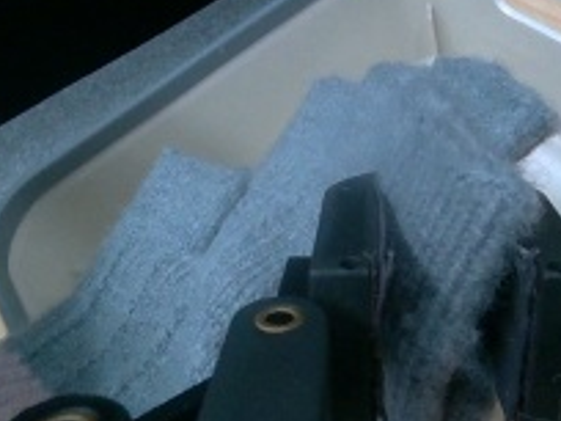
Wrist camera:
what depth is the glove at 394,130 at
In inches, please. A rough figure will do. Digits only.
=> 5
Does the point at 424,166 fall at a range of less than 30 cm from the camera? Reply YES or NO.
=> YES
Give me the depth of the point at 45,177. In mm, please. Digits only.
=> 283
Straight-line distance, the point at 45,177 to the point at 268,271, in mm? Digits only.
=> 181
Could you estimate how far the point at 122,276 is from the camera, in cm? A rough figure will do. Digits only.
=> 17
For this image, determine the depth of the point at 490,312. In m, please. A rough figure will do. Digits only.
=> 0.09
